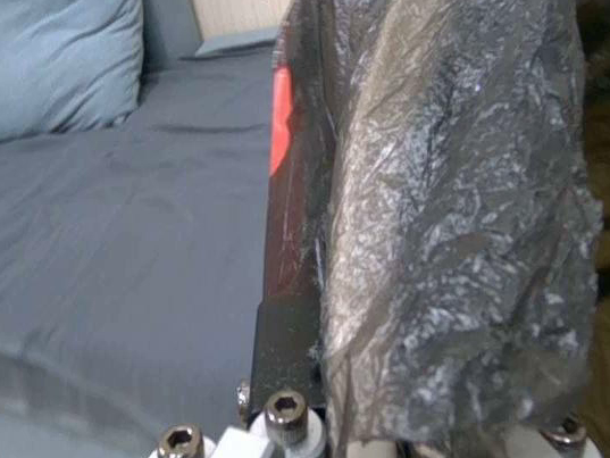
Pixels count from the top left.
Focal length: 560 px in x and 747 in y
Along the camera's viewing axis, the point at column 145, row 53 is 1180 mm out.
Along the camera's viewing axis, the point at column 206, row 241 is 670 mm out.
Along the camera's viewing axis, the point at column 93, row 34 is 1049 mm out.
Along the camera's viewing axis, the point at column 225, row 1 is 1200 mm out.
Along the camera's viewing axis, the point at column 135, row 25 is 1082 mm out.
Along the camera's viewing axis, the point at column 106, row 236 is 736 mm out.
